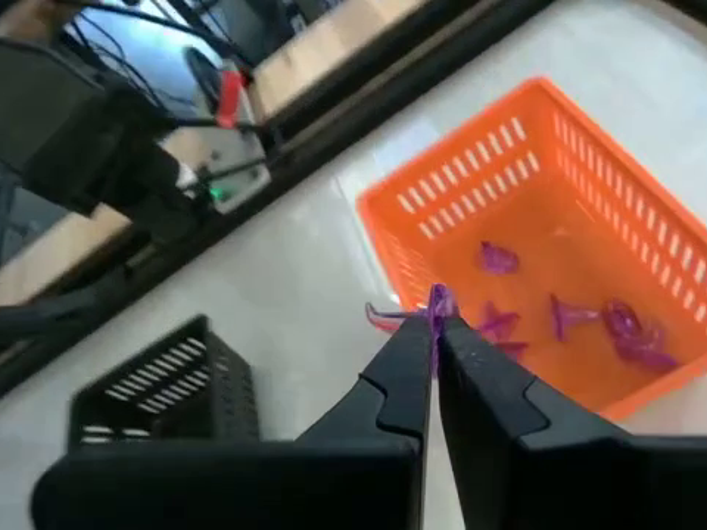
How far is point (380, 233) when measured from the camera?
0.793 ft

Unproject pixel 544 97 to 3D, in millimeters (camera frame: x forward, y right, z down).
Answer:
(227, 93, -82)

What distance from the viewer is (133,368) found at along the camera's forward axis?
30.2cm

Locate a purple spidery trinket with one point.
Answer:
[438, 306]

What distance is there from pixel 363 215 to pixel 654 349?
14.9cm

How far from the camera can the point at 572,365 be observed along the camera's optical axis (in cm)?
21.2

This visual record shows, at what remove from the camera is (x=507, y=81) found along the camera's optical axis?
0.316m

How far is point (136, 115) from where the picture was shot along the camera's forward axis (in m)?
0.319

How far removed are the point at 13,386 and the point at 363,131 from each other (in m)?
0.395

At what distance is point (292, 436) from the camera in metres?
0.282

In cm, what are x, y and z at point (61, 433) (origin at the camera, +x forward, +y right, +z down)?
(39.8, -23.0, 13.3)

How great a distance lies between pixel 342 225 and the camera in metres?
0.338

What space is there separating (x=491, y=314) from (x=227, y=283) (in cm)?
21.2

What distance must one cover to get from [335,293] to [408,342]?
0.226 meters

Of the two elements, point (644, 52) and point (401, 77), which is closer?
point (644, 52)

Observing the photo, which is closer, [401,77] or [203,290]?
[401,77]

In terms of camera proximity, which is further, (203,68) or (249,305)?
(203,68)

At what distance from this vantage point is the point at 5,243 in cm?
202.4
